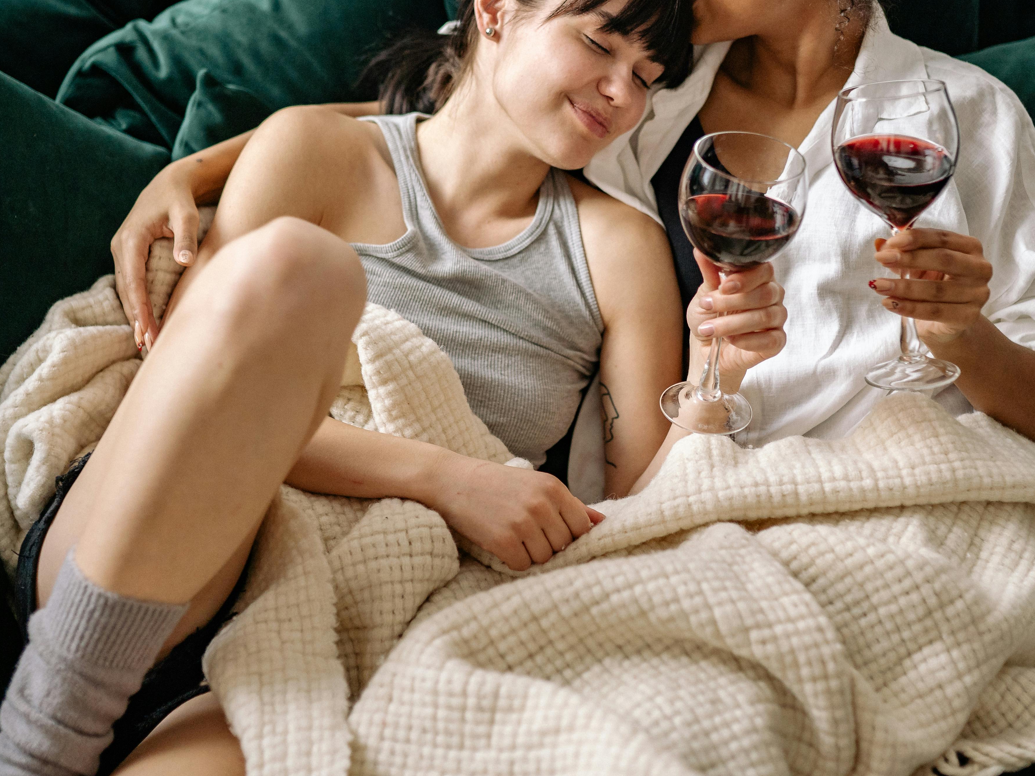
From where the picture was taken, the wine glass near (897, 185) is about 36 inches away.
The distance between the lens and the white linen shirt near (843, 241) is 43 inches.
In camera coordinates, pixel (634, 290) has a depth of 45 inches.
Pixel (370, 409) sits 40 inches from the camera.
